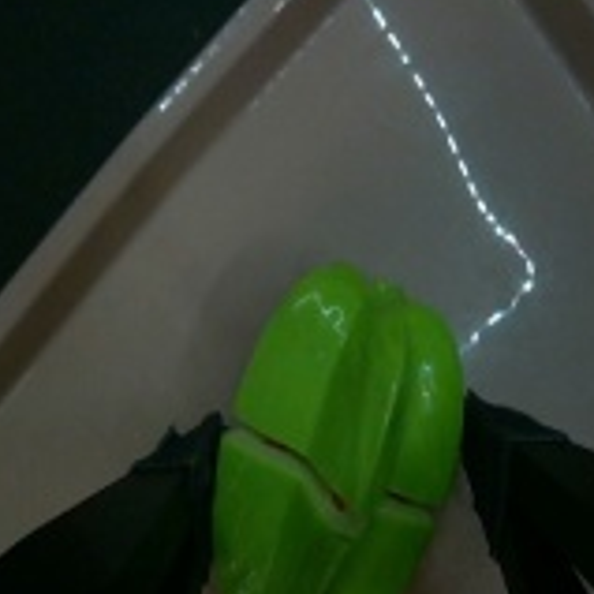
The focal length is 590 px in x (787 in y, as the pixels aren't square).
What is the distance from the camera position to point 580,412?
0.17 meters

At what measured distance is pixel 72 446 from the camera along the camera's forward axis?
167 millimetres

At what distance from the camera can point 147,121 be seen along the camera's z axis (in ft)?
0.55

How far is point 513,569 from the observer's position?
0.12m

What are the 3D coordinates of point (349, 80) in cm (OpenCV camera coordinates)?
(1.5, -4.6, 17.0)

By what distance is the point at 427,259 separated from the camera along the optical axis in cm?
17.0

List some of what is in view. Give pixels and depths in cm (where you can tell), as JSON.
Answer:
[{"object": "glossy green starfruit", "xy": [345, 468]}, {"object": "pale plastic tray", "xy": [547, 244], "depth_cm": 17.0}]

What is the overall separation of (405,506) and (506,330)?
60mm

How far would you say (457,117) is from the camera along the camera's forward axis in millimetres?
171

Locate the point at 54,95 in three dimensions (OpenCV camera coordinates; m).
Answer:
(-0.068, -0.042, 0.169)

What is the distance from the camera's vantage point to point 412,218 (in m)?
0.17

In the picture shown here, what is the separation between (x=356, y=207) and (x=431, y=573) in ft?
0.27

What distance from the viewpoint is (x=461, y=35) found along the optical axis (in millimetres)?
171

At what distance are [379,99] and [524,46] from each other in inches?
1.73

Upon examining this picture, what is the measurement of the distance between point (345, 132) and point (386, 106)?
0.01 metres
